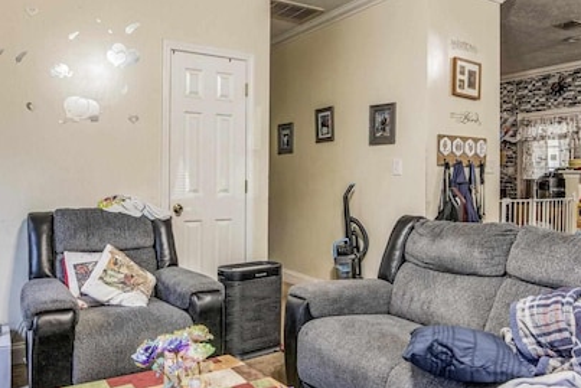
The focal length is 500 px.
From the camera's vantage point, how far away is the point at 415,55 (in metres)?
3.94

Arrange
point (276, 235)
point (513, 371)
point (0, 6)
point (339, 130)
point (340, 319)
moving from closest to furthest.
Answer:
1. point (513, 371)
2. point (340, 319)
3. point (0, 6)
4. point (339, 130)
5. point (276, 235)

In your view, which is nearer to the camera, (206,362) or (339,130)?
(206,362)

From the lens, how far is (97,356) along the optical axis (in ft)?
7.10

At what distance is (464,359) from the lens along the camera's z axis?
167cm

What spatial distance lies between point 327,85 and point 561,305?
3.38 metres

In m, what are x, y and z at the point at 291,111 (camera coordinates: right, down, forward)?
(0.00, -0.88, 5.35)

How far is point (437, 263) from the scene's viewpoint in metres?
2.57

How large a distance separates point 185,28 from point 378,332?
2533 millimetres

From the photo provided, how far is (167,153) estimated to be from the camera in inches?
138

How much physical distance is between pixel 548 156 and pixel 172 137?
572cm

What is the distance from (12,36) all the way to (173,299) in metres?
1.89

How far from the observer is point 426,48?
152 inches

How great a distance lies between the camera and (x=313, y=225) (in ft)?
16.4

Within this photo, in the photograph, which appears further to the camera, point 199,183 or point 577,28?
point 577,28

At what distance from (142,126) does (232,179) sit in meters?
0.81

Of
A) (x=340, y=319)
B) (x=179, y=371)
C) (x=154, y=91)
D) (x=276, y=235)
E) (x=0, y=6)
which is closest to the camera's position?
(x=179, y=371)

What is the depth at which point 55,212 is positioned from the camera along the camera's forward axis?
9.31 feet

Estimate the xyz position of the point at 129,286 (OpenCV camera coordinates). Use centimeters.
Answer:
(-88, 50, 265)

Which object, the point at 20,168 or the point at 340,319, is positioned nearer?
the point at 340,319

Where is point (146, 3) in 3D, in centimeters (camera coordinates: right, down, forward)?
(-101, -133, 339)

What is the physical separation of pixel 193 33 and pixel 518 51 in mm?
4285

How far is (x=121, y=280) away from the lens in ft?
8.68
